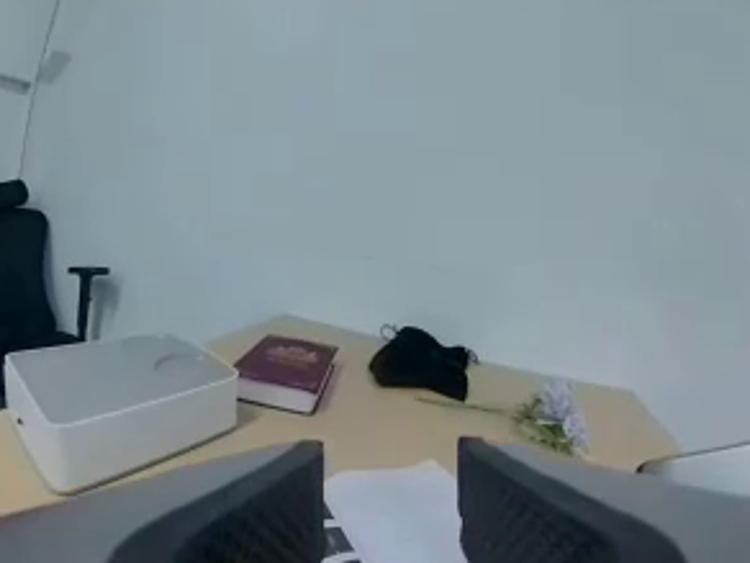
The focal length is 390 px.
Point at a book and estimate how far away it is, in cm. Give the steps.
Position in the image: (281, 371)
Edge pixels: (237, 362), (328, 382)
Span in pixels = sqrt((328 - 237)^2 + (382 - 362)^2) = 93 px
Physical span ≈ 15.9 cm
Distance from the camera = focal length * physical span / span in pixels = 390 * 15.9 / 93 = 66.7 cm
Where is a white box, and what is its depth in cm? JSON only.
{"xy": [98, 412], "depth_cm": 33.0}
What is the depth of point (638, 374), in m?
0.893
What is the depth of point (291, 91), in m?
1.099
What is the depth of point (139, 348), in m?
0.504
